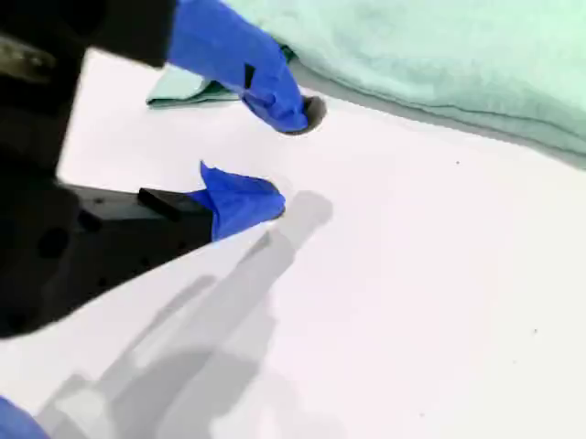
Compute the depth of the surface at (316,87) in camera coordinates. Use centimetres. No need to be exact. Around 19 centimetres.
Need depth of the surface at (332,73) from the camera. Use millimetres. Around 177 millimetres.
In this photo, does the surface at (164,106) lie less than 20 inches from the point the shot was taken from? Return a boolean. True
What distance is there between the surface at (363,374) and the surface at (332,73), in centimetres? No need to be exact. Around 14 centimetres.
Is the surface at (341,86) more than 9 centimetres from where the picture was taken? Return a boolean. True
